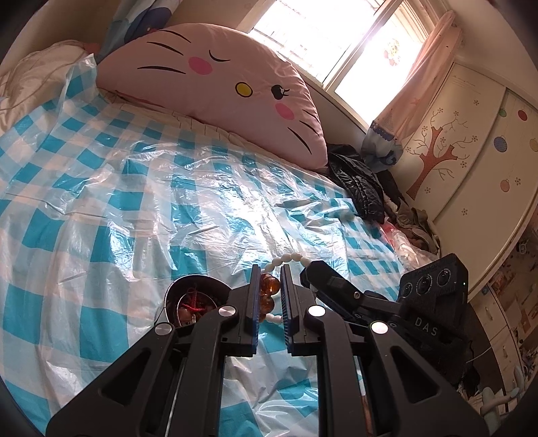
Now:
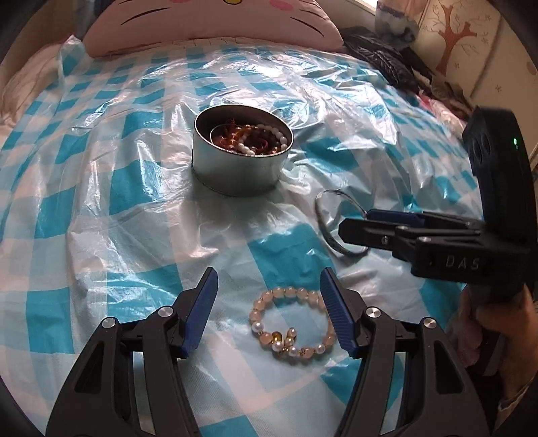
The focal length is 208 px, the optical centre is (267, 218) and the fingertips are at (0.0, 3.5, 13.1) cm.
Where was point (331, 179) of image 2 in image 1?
[275, 360]
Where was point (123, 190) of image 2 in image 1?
[93, 338]
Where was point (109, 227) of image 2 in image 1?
[81, 368]
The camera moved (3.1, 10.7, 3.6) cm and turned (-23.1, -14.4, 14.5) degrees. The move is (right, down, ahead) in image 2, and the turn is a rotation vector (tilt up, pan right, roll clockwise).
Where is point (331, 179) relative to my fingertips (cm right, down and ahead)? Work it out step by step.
Same point in image 1: (275, 360)
Lens distortion: too large to triangulate
Depth by eye ≈ 22.1 cm
Right of the camera ≈ 7.1 cm
Down from the camera ≈ -4.5 cm
Offset = (right, down, depth) - fingertips = (7.1, -4.5, 22.1) - (0.0, 3.5, 13.1) = (7.1, -8.0, 9.0) cm
Would closing now pinch that exact spot? no
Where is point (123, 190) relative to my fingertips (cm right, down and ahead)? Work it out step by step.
Same point in image 1: (93, 338)
Lens distortion: too large to triangulate
Depth by eye ≈ 15.2 cm
Right of the camera ≈ -12.8 cm
Down from the camera ≈ -2.5 cm
Offset = (right, down, depth) - fingertips = (-12.8, -2.5, 15.2) - (0.0, 3.5, 13.1) = (-12.8, -6.0, 2.1) cm
Would closing now pinch that exact spot? no
